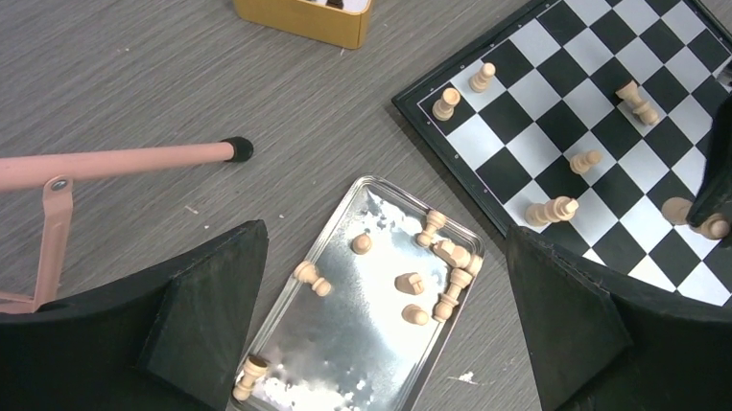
Operator: If the dozen pale beige wooden chessmen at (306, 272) were nudged slightly to the left from the camera's view, would the dozen pale beige wooden chessmen and the toppled pawn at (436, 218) end up closer together or further apart?
Robot: further apart
Operator: In a photo editor, should I drag the toppled pawn left or right to bring it horizontally closer to the dozen pale beige wooden chessmen?
Robot: left
Operator: If I pad the canvas so the board at (617, 28) ends up centred, which side needs the extra padding, left or right?
Robot: right
Operator: If you swept your gaze across the photo from one side edge to the other, which edge, left or right, should you start from to reach the board at (617, 28) as late as possible?
Robot: left
